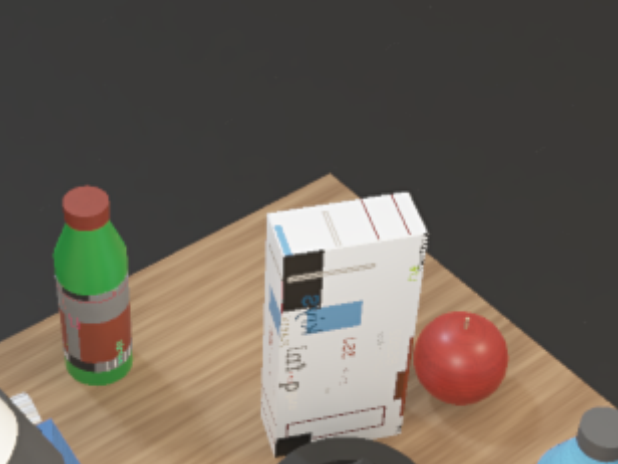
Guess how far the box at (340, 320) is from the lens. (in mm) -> 938 mm
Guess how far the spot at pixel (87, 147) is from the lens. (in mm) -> 2202 mm
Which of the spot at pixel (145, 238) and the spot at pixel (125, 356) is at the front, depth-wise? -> the spot at pixel (125, 356)
